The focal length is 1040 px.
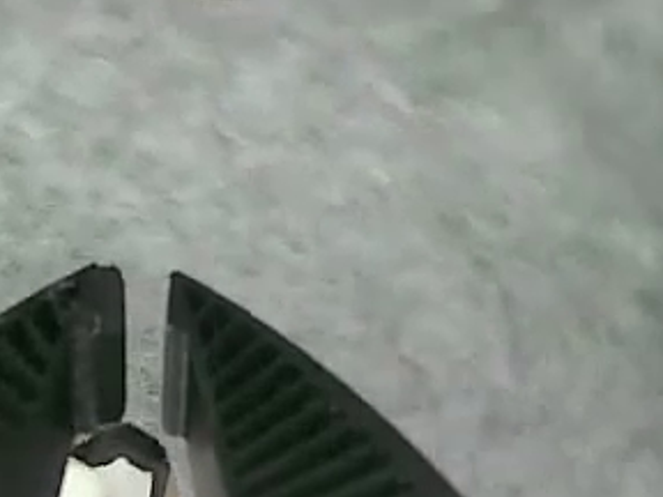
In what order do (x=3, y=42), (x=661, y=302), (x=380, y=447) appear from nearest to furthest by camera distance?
(x=380, y=447) < (x=3, y=42) < (x=661, y=302)

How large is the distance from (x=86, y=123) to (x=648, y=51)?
10.1 centimetres

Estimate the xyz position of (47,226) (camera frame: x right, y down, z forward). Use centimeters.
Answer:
(-5.8, -0.4, 21.0)

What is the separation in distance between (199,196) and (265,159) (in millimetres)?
16

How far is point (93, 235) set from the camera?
21.2cm

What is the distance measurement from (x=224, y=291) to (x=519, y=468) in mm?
85

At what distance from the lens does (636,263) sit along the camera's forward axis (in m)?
0.221

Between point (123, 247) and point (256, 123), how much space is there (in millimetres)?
42

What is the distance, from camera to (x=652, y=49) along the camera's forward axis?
0.620ft

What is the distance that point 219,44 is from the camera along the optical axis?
0.184m

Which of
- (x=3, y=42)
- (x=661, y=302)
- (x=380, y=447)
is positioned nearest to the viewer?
(x=380, y=447)

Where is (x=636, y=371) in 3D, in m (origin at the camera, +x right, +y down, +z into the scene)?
(0.064, 0.025, 0.241)

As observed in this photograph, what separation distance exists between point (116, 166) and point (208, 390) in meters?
0.097

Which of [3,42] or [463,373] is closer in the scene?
[3,42]

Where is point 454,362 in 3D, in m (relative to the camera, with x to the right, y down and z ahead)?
(0.026, 0.024, 0.238)

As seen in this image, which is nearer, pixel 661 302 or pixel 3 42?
pixel 3 42

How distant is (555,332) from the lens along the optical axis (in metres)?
0.233

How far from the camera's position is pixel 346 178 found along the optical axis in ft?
0.673

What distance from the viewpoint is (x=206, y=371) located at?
11.6cm

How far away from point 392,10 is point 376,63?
0.011 m

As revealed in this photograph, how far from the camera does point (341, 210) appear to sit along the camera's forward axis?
210 mm

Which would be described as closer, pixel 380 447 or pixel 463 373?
pixel 380 447

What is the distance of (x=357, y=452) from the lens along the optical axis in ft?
0.344
